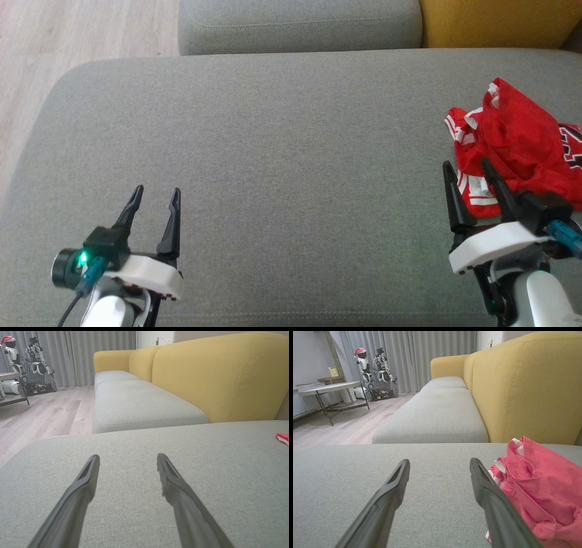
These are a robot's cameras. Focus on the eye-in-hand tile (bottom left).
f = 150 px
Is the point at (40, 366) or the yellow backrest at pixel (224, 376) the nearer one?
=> The yellow backrest at pixel (224, 376).
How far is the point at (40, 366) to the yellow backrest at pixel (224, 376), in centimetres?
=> 320.2 cm.
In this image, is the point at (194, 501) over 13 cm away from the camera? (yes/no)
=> No.
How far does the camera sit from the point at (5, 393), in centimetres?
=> 254.0 cm.
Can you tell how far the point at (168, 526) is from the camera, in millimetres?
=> 208 mm.
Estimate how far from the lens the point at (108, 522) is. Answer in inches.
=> 8.1 in.
